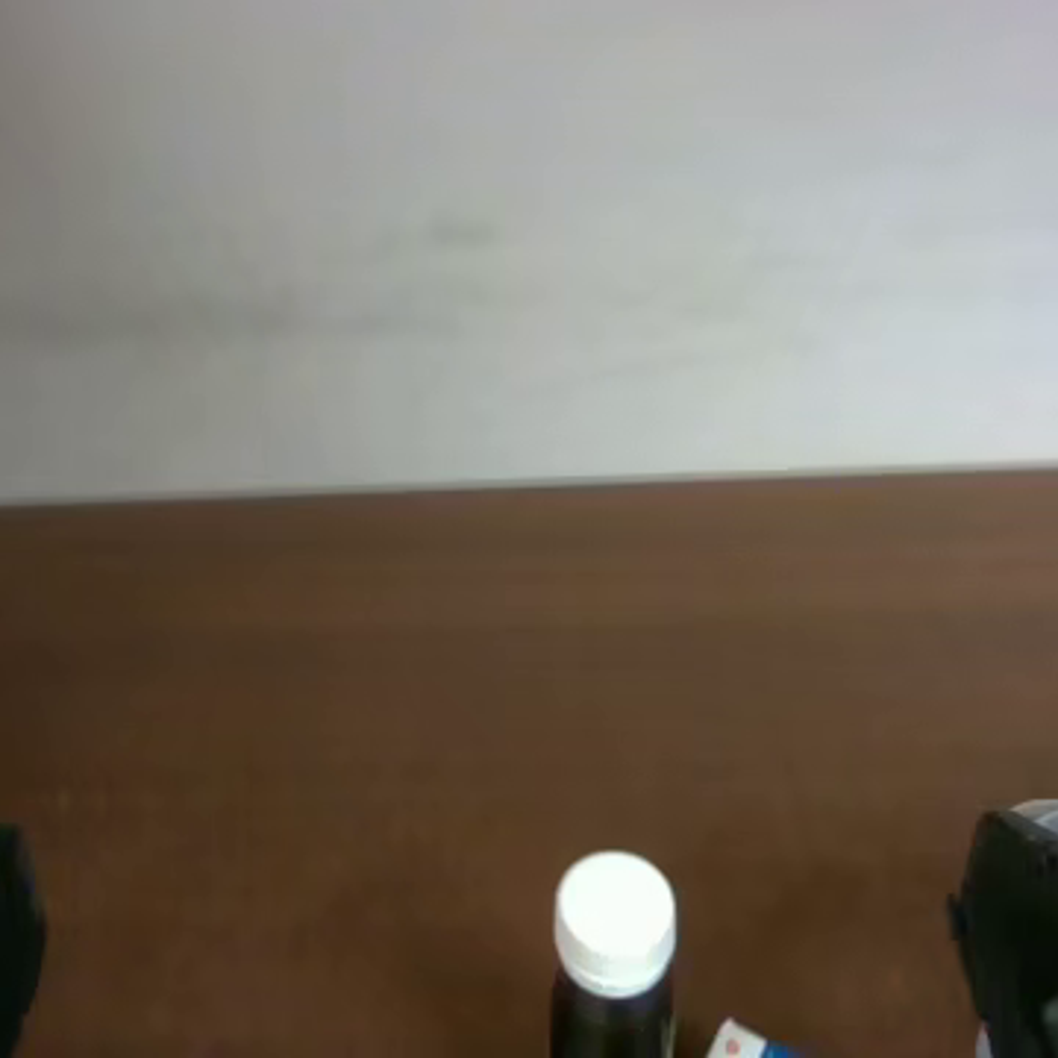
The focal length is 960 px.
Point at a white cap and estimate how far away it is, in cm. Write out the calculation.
Position in the image: (612, 891)
Opposite edges: (615, 853), (615, 997)
Apparent size = 997 - 853 = 144 px
Physical size: about 3.3 cm
Depth = focal length * physical size / apparent size = 960 * 3.3 / 144 = 22.0 cm
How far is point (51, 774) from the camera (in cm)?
44.4
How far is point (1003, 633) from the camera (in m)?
0.49
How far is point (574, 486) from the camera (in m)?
0.66
